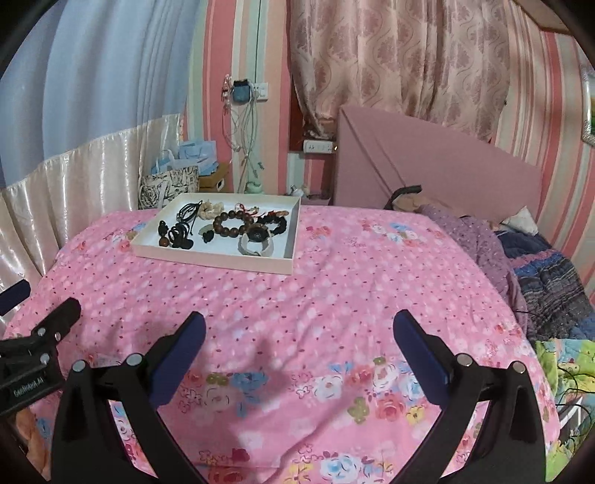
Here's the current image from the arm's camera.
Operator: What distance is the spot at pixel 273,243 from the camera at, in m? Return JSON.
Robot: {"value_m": 0.446}
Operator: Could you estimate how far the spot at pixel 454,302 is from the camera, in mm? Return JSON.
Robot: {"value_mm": 319}
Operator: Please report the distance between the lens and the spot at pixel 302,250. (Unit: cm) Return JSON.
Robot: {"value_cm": 43.2}
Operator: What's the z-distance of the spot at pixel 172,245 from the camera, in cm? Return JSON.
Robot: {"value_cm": 41.8}
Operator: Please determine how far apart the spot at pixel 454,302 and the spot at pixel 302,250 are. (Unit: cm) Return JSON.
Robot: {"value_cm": 29.8}
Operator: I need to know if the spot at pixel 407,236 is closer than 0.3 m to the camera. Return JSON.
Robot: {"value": false}
